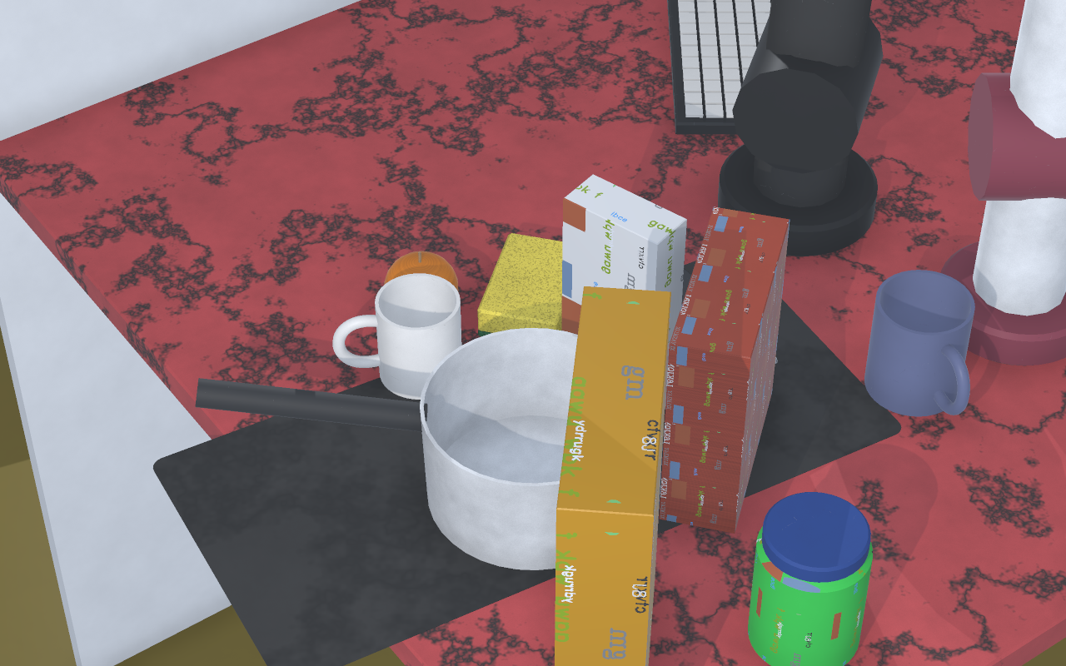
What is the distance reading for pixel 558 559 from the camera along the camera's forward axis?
1.331 meters

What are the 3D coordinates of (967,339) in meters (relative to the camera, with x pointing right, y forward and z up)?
(0.346, 1.735, -0.005)

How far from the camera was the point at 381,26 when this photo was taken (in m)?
2.174

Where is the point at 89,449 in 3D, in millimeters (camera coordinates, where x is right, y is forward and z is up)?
(-476, 2339, -126)

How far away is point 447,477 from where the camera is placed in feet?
5.299

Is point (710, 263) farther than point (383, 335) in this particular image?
No

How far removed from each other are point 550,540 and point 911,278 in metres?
0.382

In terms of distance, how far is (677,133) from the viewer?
80.34 inches

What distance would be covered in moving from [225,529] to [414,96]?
1.870ft

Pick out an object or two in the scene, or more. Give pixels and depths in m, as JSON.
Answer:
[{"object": "box", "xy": [722, 369], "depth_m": 1.561}]

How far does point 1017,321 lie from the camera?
1.800 meters

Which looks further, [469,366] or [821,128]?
[821,128]

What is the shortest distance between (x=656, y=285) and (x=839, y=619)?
11.67 inches

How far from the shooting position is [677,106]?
2.053m

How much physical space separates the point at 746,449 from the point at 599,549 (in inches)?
13.67

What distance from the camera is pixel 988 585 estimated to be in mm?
1635

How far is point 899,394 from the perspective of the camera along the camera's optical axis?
5.760ft

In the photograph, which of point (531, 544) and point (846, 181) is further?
point (846, 181)
